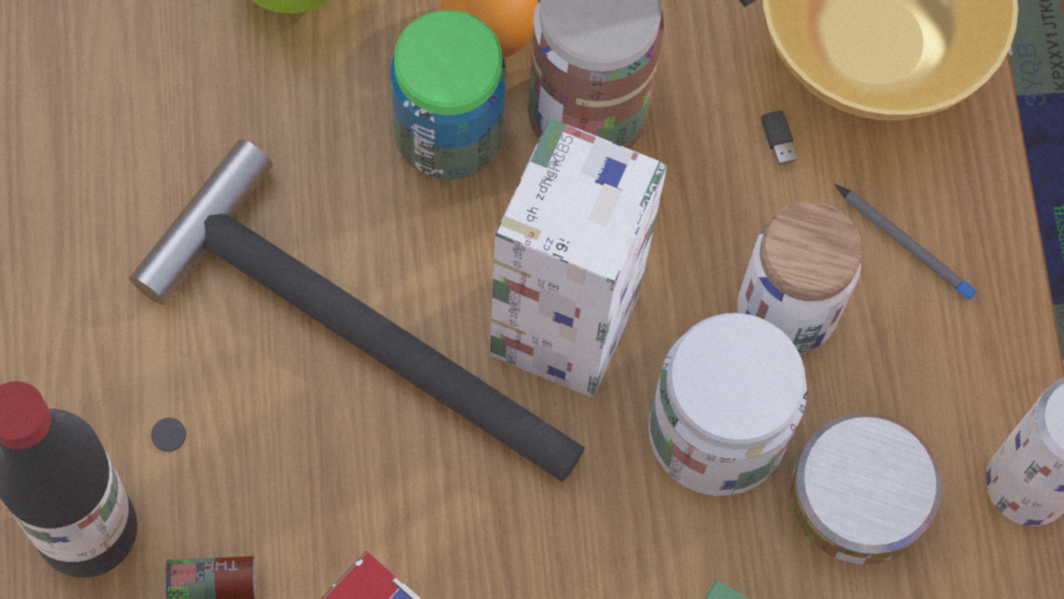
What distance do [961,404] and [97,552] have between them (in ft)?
1.705

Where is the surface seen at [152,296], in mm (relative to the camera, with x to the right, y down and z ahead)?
(-229, -2, 1373)

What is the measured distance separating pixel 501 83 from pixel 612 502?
0.256 metres

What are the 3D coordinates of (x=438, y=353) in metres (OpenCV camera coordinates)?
(-0.056, 0.032, 1.355)

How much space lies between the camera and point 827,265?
1.289 metres

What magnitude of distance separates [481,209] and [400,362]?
120mm

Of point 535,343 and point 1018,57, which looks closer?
point 535,343

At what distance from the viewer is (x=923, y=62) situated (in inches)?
57.06

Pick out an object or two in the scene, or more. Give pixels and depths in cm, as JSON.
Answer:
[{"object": "pen", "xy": [907, 242], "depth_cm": 140.3}, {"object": "jar", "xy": [448, 94], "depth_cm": 131.7}]

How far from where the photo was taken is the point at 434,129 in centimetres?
134.2

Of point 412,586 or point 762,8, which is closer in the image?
point 412,586

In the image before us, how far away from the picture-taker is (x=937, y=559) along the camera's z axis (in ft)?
4.404

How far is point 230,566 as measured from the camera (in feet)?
4.271

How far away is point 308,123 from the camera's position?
1.427 metres

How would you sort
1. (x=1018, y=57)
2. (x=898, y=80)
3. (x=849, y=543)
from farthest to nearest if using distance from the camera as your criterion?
1. (x=1018, y=57)
2. (x=898, y=80)
3. (x=849, y=543)

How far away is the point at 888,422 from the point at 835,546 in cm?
8.1

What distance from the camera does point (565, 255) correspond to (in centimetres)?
118.7

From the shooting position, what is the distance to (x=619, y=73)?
4.283 ft
